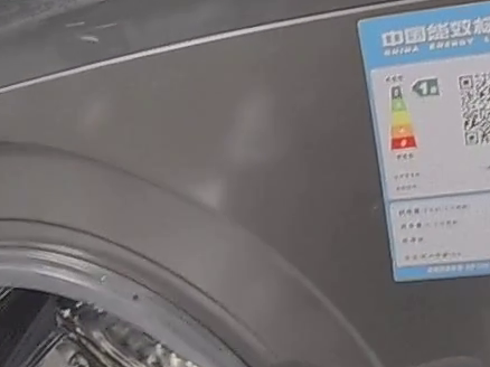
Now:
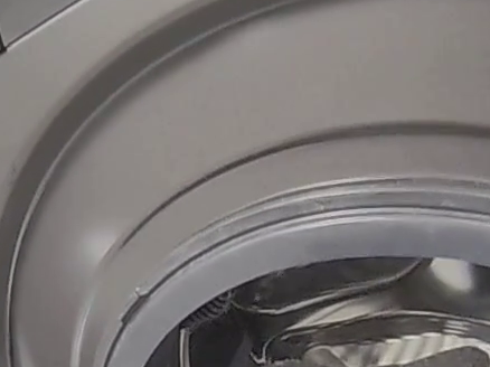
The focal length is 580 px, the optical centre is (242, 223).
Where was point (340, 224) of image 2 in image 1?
[18, 270]
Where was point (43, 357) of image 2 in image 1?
out of view
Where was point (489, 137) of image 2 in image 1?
[89, 237]
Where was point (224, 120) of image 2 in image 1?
out of view
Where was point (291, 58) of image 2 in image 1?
out of view
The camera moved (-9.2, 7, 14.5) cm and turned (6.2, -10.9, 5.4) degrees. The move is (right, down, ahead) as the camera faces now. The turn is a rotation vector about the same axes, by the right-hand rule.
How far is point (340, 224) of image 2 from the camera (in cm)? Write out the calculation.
In image 1: (18, 270)
Lens distortion: too large to triangulate
Estimated depth ≈ 18.3 cm
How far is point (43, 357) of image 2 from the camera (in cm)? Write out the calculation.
In image 1: out of view, so can't triangulate
Estimated depth ≈ 28.8 cm
